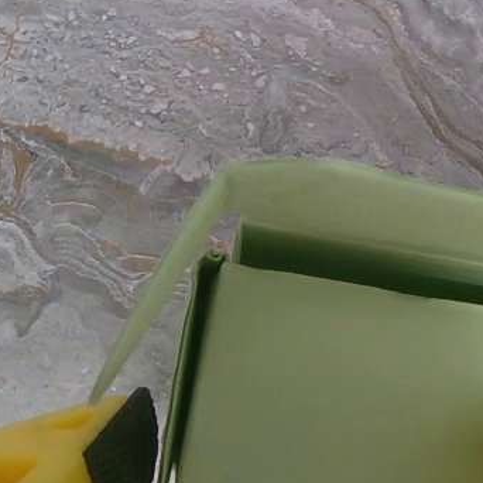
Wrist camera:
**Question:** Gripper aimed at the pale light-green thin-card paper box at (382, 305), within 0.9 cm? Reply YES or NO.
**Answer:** NO

